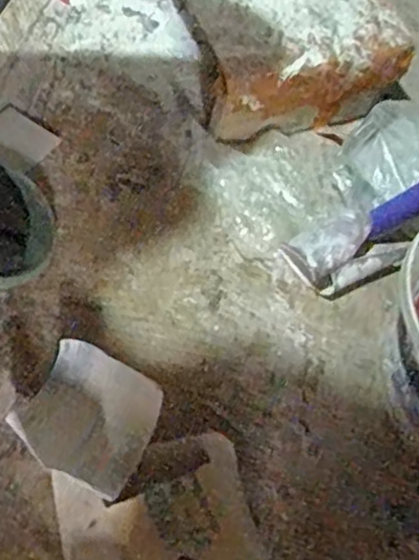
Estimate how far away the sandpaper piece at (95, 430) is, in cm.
42.1
